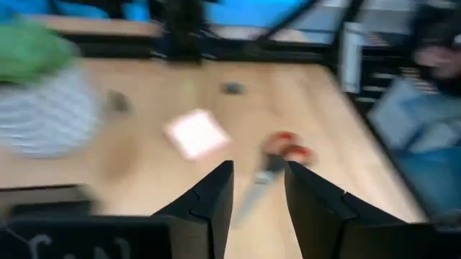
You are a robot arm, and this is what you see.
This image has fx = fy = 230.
Under 20 inches from my fingertips to the scissors @ (x=279, y=152)?
Options: No | Yes
Yes
